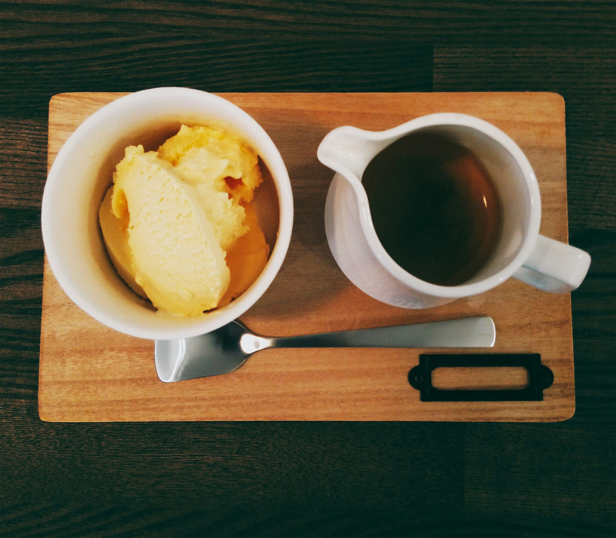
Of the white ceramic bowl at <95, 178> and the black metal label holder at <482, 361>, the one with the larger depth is the black metal label holder.
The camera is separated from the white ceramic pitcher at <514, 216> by 187 mm.
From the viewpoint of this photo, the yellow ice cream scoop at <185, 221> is 185 mm away.
